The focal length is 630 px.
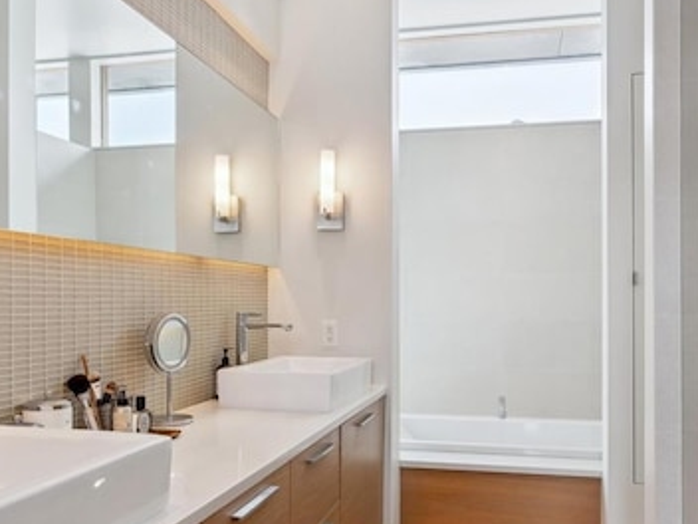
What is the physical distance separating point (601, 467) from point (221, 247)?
5.95ft

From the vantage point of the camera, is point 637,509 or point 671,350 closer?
point 671,350

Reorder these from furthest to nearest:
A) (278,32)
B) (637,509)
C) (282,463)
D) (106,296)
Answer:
(278,32) → (637,509) → (106,296) → (282,463)

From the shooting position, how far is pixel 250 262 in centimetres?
252

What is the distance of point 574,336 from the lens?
3575mm

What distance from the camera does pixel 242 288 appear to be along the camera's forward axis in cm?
266

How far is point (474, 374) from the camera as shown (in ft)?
12.2

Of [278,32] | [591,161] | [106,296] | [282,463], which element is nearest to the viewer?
[282,463]

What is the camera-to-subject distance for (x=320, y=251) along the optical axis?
277 cm

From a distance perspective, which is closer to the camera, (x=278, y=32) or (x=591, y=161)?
(x=278, y=32)

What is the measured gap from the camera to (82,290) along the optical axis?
5.64ft

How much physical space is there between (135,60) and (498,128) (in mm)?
2385

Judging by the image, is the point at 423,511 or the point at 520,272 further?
the point at 520,272

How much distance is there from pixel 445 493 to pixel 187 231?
1.58 meters

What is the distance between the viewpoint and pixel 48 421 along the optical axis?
4.63ft

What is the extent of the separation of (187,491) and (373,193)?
1.75 m

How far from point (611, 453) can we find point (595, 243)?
147cm

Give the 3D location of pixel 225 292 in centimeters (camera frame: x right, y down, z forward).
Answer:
(-48, 12, 252)

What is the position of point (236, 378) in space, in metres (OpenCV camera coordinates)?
(-0.37, 0.39, 2.15)

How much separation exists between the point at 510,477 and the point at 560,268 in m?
1.43

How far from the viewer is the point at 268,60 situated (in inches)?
113

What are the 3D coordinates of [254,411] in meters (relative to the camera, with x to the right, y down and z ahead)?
(-0.30, 0.49, 2.06)

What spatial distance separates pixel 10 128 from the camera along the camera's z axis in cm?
141
